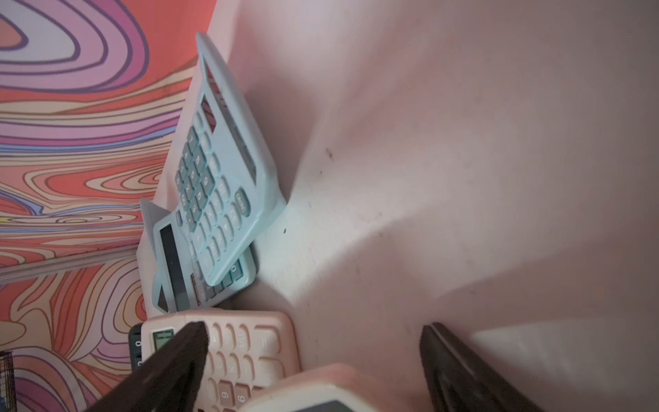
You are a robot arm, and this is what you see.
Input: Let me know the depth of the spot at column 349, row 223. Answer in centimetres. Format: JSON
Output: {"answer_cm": 12.3}
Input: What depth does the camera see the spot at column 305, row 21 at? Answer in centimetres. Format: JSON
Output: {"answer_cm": 12.7}
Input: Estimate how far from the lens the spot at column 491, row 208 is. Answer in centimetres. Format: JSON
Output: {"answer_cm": 8.0}
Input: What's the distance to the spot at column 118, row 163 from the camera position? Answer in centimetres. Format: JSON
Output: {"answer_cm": 42.1}
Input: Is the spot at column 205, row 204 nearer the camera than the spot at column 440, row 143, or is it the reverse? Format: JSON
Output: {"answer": "spot at column 440, row 143"}
